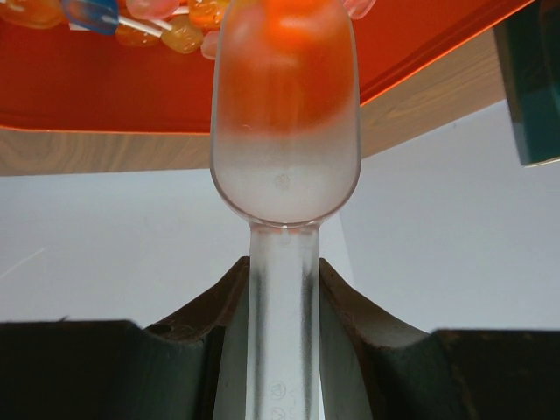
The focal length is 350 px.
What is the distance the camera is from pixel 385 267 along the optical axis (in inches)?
25.35

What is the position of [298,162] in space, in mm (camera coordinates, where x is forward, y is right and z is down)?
(113, 4, -17)

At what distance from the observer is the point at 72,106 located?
15.9cm

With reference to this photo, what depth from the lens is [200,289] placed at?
1.737ft

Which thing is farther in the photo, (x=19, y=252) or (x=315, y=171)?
(x=19, y=252)

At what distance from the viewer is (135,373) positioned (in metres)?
0.035

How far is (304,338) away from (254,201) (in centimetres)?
5.0

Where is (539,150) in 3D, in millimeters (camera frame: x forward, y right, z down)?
(163, 121, -31)

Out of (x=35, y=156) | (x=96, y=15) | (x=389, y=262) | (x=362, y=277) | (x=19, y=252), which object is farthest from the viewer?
(x=362, y=277)

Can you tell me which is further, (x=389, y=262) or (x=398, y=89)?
(x=389, y=262)

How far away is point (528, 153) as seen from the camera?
168 mm

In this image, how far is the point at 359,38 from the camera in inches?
7.86

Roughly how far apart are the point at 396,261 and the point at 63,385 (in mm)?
635

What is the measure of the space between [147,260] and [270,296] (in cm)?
42.4

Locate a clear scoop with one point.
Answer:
(284, 131)

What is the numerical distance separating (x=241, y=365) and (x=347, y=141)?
0.076m

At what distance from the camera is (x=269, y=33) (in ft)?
0.367

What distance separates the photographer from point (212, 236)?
55.6 centimetres
